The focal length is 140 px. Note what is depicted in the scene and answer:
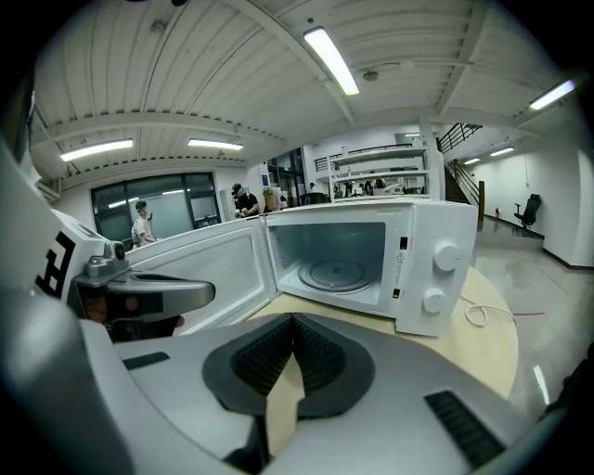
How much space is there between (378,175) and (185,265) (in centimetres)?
318.6

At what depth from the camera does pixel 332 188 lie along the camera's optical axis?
2819mm

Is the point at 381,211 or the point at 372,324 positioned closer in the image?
the point at 381,211

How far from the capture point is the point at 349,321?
0.952ft

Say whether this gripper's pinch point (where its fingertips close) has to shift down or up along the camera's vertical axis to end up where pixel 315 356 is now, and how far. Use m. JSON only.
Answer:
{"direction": "down", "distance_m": 0.020}

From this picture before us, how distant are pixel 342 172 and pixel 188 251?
3260mm

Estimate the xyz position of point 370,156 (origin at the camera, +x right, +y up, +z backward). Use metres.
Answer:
(1.516, 1.719, -2.356)

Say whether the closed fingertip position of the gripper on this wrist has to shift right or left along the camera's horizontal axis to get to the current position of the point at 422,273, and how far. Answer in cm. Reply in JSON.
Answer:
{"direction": "right", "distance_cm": 20.8}

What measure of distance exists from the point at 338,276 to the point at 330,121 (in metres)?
3.757

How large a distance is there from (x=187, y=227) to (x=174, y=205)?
2.517 ft

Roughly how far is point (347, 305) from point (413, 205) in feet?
0.833

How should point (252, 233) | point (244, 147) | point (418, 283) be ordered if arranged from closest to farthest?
point (418, 283)
point (252, 233)
point (244, 147)

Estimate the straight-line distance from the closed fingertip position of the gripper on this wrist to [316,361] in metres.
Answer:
0.046

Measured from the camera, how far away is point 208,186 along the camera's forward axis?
395.7cm

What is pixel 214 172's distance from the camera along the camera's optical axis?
3.841 m

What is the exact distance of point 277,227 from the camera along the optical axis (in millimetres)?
414

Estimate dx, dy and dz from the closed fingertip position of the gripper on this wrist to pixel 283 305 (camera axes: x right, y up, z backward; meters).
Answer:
(-0.026, -0.131, -0.281)

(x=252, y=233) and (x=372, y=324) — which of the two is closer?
(x=372, y=324)

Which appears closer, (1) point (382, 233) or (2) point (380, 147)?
(1) point (382, 233)

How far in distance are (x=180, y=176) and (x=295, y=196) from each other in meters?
4.147

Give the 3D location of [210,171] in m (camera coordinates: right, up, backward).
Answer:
(-2.720, 2.288, -3.845)

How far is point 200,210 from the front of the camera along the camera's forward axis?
3.856 metres

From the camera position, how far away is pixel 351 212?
0.243 m

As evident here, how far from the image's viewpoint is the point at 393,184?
7.635 ft

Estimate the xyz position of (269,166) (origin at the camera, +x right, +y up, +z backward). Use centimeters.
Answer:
(-99.6, 298.7, -511.2)

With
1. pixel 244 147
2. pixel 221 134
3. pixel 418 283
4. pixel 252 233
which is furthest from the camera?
pixel 244 147

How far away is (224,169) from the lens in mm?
4046
